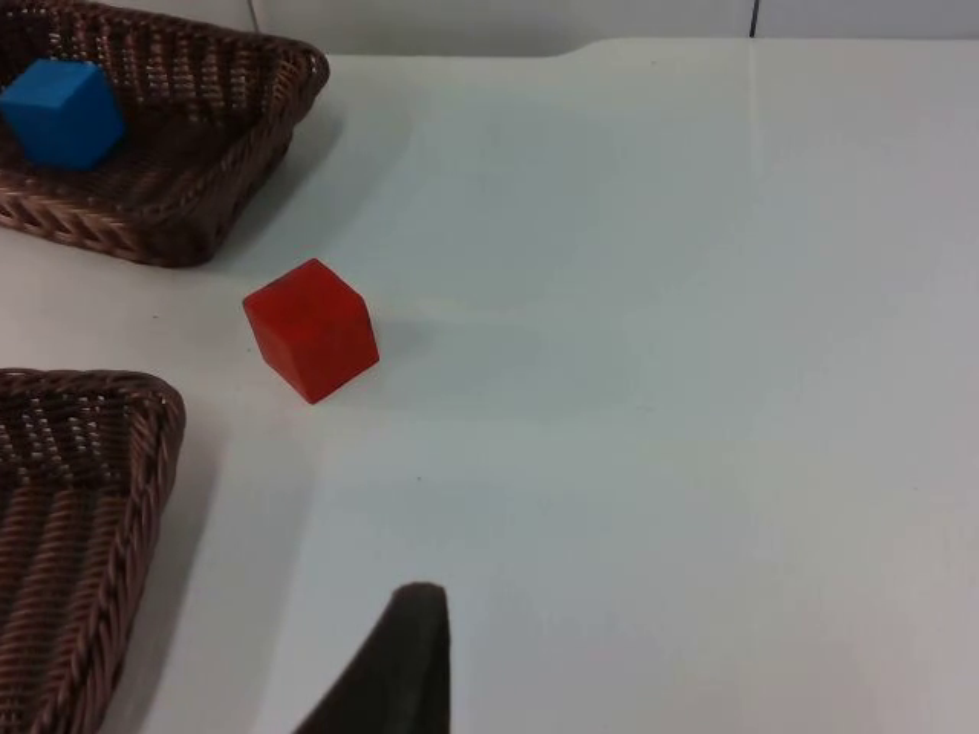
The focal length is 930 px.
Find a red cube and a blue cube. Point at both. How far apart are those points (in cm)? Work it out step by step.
Red cube: pixel (308, 317), depth ~ 48.6 cm
Blue cube: pixel (58, 107), depth ~ 59.5 cm
Gap across the image ~ 22.7 cm
Depth gap = 59.5 - 48.6 = 10.9 cm
Total distance = sqrt(gap across the image**2 + depth gap**2) = sqrt(22.7**2 + 10.9**2) = 25.2 cm
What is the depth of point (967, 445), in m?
0.46
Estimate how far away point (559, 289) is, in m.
0.55
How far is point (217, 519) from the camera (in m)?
0.46
